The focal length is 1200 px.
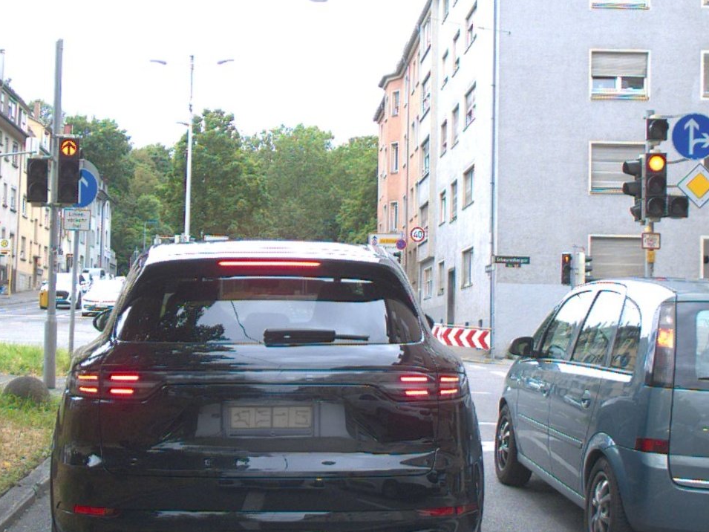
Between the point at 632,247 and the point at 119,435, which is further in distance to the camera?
the point at 632,247

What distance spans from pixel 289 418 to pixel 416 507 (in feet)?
2.01

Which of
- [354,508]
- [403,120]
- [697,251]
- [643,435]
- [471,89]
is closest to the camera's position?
[354,508]

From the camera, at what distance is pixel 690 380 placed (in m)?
6.37

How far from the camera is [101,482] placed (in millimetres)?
4880

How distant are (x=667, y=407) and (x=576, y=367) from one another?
1427mm

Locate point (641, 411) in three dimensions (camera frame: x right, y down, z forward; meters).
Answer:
(1.53, 0.74, 6.52)

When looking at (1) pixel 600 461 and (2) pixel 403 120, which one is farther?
(2) pixel 403 120

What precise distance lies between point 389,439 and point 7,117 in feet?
246

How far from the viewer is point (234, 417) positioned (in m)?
4.82

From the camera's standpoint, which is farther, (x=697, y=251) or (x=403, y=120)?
(x=403, y=120)

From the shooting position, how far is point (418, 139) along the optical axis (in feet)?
191

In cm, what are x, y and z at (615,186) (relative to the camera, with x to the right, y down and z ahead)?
(787, -231, 3689)

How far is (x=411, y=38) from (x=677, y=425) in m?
53.1

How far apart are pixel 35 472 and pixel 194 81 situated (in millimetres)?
39364

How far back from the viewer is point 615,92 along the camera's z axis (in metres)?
37.1

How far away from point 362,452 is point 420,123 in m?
50.3

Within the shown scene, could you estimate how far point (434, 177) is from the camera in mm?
50745

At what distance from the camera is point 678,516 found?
6.30 m

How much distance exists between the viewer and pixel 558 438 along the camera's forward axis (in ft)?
25.5

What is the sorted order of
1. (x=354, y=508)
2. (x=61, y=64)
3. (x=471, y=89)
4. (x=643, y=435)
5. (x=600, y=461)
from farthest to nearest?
(x=471, y=89)
(x=61, y=64)
(x=600, y=461)
(x=643, y=435)
(x=354, y=508)

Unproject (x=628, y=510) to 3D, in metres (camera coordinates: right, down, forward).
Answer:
(1.46, 1.24, 6.51)

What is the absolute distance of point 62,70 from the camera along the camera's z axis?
50.5 feet
